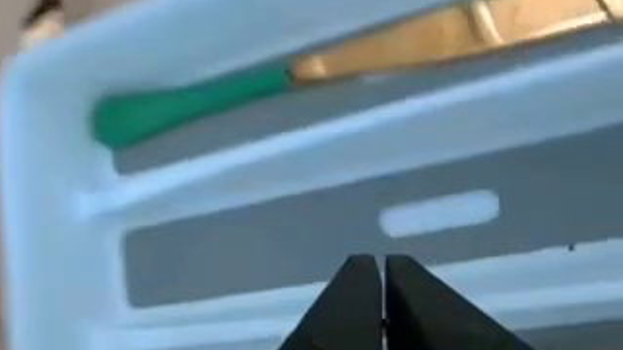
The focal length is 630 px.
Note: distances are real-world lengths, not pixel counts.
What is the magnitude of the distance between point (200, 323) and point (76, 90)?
11.4 centimetres

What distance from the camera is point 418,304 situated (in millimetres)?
86

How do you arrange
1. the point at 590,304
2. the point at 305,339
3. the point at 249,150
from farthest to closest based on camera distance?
the point at 249,150 > the point at 590,304 > the point at 305,339

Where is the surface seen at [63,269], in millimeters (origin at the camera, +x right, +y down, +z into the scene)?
(-103, 39, 260)

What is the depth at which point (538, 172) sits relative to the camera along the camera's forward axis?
0.679 ft

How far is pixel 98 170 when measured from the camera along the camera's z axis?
0.918 feet

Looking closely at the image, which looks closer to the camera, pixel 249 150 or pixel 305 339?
pixel 305 339

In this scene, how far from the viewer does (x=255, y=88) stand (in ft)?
0.828

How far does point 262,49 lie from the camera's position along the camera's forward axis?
250 millimetres

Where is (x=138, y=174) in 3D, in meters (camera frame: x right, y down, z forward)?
(-0.077, 0.000, 0.280)

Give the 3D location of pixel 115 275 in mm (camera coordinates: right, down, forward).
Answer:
(-85, 43, 271)

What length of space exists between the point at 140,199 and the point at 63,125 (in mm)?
46

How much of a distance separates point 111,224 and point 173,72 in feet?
0.236

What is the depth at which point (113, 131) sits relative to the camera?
276mm

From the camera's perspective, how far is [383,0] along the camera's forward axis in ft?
0.745

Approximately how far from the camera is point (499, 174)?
213 millimetres

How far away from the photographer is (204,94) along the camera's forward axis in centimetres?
26.2

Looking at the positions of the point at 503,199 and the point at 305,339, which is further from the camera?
the point at 503,199

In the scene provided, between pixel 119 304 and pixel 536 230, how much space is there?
0.172 metres

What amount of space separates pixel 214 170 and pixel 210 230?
0.025m

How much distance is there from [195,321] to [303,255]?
0.056 metres

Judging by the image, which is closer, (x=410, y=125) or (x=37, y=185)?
(x=410, y=125)

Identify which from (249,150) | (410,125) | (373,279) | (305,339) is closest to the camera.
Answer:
(305,339)
